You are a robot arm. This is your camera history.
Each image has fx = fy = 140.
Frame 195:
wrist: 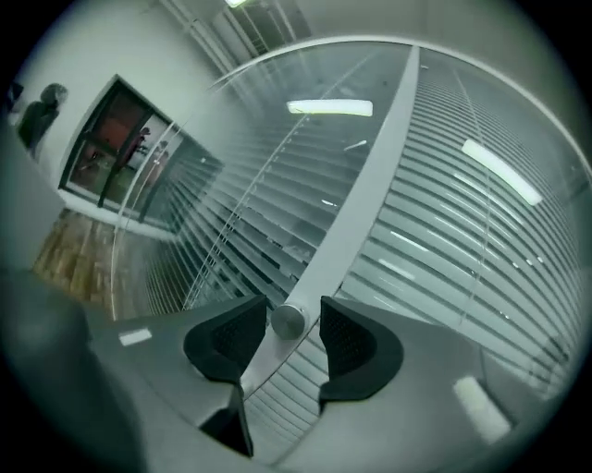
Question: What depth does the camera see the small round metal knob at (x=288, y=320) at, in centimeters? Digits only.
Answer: 10.6

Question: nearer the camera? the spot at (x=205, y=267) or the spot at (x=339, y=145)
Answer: spot at (x=339, y=145)

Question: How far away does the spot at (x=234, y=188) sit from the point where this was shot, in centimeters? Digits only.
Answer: 23.5

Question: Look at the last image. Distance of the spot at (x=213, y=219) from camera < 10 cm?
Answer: no

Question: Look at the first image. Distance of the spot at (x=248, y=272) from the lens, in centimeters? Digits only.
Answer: 17.5

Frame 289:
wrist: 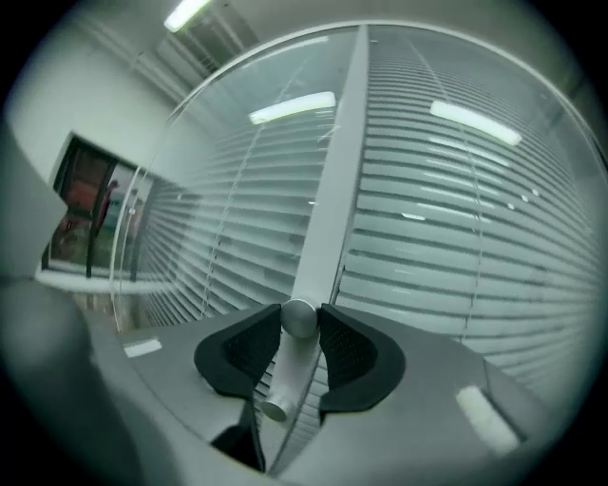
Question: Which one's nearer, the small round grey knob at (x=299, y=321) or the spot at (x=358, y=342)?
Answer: spot at (x=358, y=342)

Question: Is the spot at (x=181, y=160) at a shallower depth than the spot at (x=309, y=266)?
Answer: no

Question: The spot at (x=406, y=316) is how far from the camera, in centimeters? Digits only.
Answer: 10.4

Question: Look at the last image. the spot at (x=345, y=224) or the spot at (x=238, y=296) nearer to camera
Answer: spot at (x=345, y=224)

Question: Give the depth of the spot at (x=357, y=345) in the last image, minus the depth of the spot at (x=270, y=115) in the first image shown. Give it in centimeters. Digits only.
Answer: -21.0

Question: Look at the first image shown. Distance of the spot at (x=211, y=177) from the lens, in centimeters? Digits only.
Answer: 28.0

